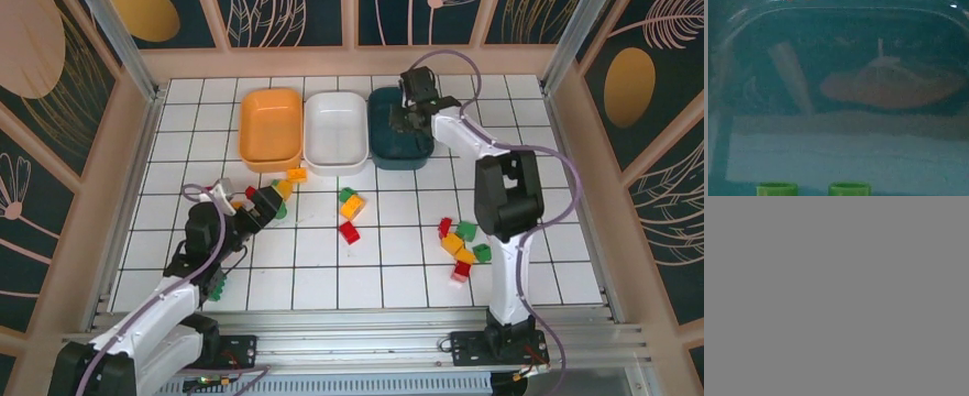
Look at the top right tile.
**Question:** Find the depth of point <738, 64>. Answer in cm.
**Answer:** It's 19.9 cm away.

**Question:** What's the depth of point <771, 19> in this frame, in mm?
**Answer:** About 204 mm.

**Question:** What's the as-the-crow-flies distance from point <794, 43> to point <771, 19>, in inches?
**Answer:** Around 0.7 in, point to point.

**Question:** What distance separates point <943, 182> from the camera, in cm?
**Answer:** It's about 17.9 cm away.

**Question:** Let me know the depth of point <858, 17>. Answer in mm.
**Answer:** 202 mm or so.

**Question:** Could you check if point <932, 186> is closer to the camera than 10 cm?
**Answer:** No

